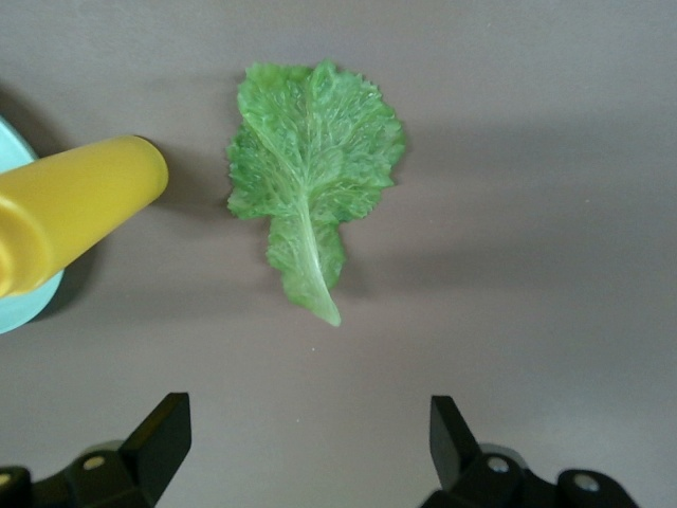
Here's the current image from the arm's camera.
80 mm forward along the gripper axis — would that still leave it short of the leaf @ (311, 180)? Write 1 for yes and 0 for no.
1

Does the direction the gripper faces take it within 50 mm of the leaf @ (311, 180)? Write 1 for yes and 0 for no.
0

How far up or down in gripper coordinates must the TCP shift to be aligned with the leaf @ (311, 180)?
up by 96 mm

